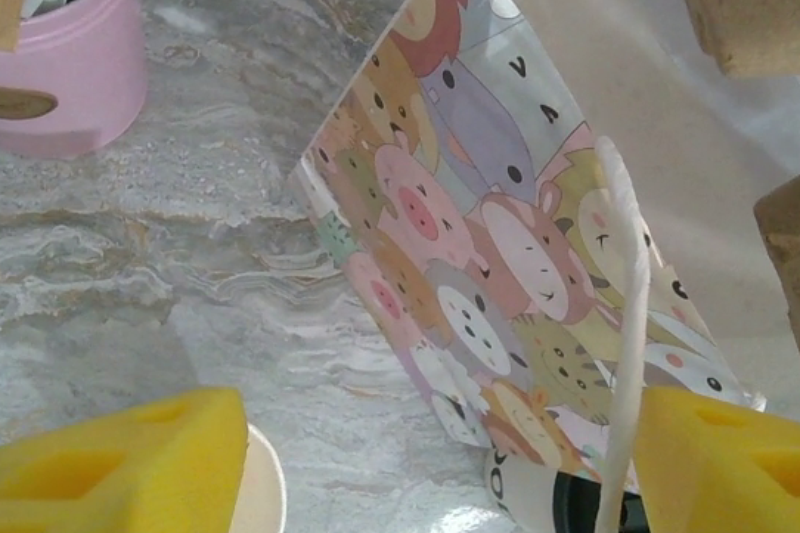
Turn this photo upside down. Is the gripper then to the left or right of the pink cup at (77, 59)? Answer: left
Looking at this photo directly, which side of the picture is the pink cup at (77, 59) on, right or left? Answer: left
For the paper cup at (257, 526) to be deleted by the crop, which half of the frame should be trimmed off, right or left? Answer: left
